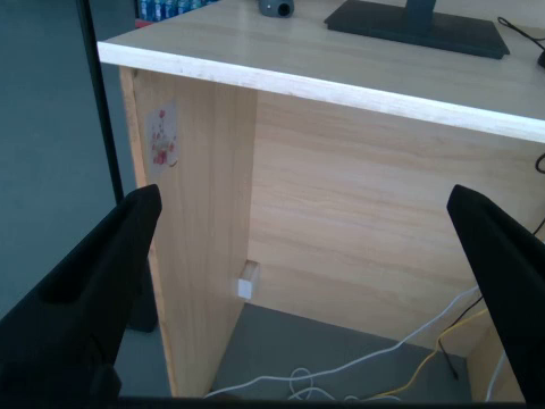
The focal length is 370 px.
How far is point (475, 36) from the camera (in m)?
0.48
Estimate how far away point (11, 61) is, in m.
2.44
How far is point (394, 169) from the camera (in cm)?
83.3
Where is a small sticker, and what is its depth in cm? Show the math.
Position in the image: (160, 124)
Endpoints: (160, 108), (162, 171)
Apparent span = √((162 - 160)² + (171 - 108)²) = 63 px
True span ≈ 8.4 cm
Distance from the camera = focal length · true span / apparent span = 370 · 8.4 / 63 = 49.3 cm
